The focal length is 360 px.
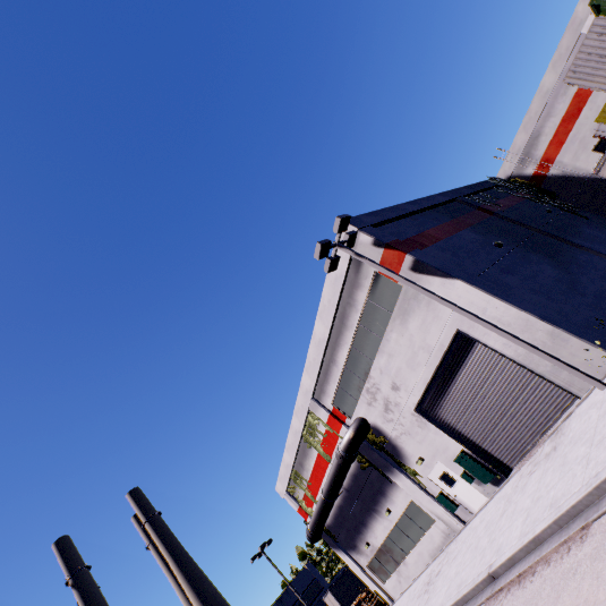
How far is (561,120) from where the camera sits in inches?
1070

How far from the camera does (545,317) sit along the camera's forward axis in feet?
39.8

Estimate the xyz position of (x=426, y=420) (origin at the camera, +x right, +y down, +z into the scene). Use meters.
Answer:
(5.87, 5.55, 16.76)

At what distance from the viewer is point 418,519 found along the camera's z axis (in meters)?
19.4

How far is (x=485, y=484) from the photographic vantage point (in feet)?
50.6

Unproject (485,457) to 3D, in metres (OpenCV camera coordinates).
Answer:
(8.00, 6.72, 15.45)

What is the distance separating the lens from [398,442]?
1842 cm

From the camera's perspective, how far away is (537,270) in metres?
16.1

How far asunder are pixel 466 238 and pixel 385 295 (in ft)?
17.7

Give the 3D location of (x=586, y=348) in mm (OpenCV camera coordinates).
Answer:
(9034, 1454, 11347)

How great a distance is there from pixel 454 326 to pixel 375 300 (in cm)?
375

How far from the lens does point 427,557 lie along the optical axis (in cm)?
1969

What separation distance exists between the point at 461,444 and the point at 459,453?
0.42 meters

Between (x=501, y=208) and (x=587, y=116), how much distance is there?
34.9ft

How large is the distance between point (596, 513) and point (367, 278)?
37.8 ft

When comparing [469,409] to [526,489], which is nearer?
[526,489]

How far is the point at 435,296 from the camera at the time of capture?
1247 cm

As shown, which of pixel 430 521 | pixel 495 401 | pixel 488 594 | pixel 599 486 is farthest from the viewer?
pixel 430 521

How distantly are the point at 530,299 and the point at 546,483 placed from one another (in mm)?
6799

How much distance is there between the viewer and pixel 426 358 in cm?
1571

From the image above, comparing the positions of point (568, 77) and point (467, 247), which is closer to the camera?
point (467, 247)

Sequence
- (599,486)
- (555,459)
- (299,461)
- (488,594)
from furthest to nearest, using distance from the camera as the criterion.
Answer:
(299,461)
(555,459)
(488,594)
(599,486)

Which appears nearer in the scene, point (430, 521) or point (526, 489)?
point (526, 489)
